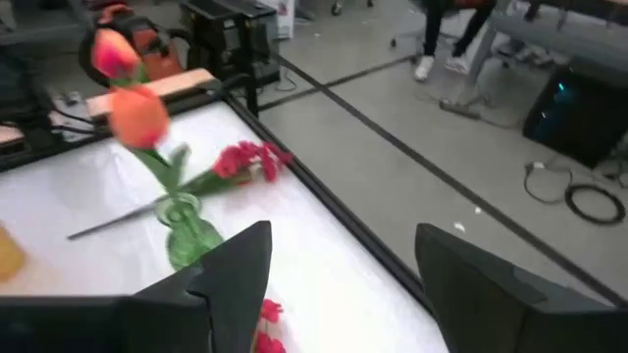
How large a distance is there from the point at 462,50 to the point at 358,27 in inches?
46.30

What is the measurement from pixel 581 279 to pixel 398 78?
184.2cm

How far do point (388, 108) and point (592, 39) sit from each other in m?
1.227

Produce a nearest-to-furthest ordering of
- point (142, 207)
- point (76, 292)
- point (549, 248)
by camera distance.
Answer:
point (76, 292) → point (142, 207) → point (549, 248)

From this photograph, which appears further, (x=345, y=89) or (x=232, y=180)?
(x=345, y=89)

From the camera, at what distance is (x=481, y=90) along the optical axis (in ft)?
8.327

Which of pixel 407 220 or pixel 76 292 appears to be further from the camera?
pixel 407 220

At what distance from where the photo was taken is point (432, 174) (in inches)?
72.88

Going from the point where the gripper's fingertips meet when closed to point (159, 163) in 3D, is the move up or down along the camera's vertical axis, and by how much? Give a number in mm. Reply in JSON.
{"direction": "up", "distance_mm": 31}

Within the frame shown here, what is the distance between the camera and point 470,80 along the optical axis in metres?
2.496

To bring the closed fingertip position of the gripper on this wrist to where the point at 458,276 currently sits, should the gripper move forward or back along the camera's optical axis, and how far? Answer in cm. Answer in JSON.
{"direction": "back", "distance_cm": 3.1}

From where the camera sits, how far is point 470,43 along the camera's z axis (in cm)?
257.7

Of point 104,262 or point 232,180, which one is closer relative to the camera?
point 104,262

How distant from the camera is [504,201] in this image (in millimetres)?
1742

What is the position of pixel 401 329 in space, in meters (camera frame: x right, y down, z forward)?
(0.113, 0.199, 0.412)

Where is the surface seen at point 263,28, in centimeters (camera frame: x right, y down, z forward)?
(-36.9, -105.7, 222.6)

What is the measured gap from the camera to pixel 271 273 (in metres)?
0.463

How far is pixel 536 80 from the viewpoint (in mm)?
2606

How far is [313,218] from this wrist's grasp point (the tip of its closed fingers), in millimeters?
429

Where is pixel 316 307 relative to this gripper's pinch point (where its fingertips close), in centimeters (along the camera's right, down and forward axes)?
(-0.9, 15.8, 32.0)

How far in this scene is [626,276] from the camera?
1.449m

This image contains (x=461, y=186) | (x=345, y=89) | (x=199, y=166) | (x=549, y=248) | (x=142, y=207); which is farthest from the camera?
(x=345, y=89)

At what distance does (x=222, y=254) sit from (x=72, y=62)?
3325 mm

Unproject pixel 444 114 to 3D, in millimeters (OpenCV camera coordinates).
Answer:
(945, -467, 2301)

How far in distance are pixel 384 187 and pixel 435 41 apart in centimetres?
156.7

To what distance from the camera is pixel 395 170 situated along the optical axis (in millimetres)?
1863

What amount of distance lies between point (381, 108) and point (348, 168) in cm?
71.0
